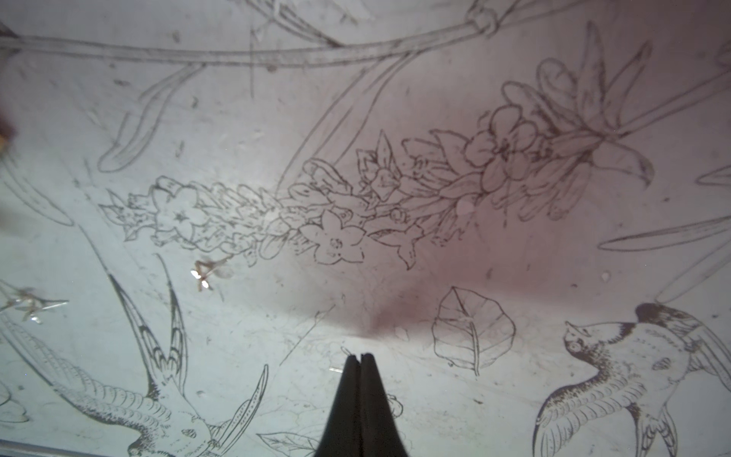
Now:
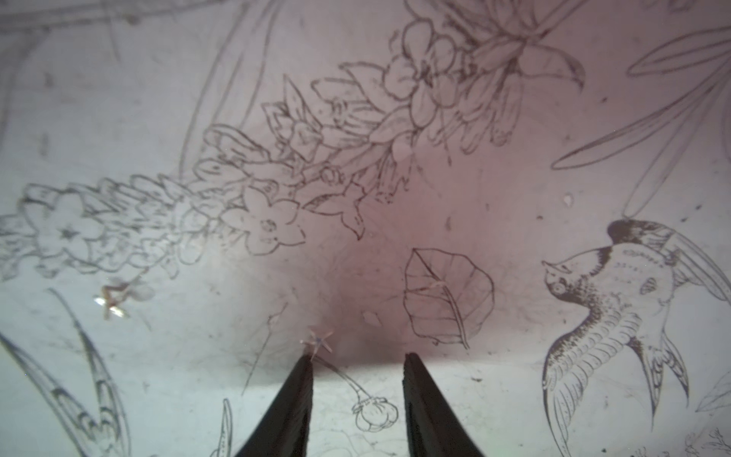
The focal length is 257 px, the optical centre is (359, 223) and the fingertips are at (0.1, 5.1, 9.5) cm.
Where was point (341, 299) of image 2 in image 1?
[379, 312]
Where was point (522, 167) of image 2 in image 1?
[570, 241]
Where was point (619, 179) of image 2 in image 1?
[660, 269]
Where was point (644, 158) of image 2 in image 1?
[691, 256]
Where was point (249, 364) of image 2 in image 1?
[292, 343]
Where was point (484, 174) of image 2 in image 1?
[533, 240]
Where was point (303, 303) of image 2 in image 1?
[347, 308]
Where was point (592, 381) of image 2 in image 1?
[583, 429]
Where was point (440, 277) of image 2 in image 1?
[469, 314]
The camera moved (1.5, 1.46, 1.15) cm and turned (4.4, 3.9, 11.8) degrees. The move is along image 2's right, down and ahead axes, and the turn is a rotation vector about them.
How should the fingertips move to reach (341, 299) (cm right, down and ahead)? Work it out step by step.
In image 1: (379, 312)
Lens distortion: small
With the camera's turn undone = (379, 312) rotated by (-4.4, -3.9, -11.8) degrees = (382, 330)
Shift in x = 382 - 341 = 41 px
Pixels from centre = 382 - 359 = 23 px
Depth = (focal length * move right - pixels from centre * move ahead) / shift = (257 * 1.5 - 23 * 1.15) / 41 = (385.5 - 26.45) / 41 = 359.05 / 41 = 8.8 cm
Right of the camera ≈ -0.6 cm
Down from the camera ≈ 2.4 cm
From the fingertips = (right, down, depth) - fingertips = (-0.6, 2.4, 8.8) - (0.1, 5.1, 9.5) = (-0.7, -2.7, -0.7) cm
Is that point where the fingertips would close? no
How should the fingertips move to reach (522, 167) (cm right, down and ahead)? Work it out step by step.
In image 1: (570, 241)
Lens distortion: small, but non-square pixels can throw off triangulation
Depth ≈ 7.9 cm
Right of the camera = (x - centre x) * depth / focal length = (522 - 359) * 7.9 / 257 = 5.0 cm
Down from the camera = (y - centre y) * depth / focal length = (167 - 223) * 7.9 / 257 = -1.7 cm
From the fingertips = (right, down, depth) - fingertips = (5.0, -1.7, 7.9) - (0.1, 5.1, 9.5) = (4.9, -6.8, -1.6) cm
Is that point where the fingertips would close? no
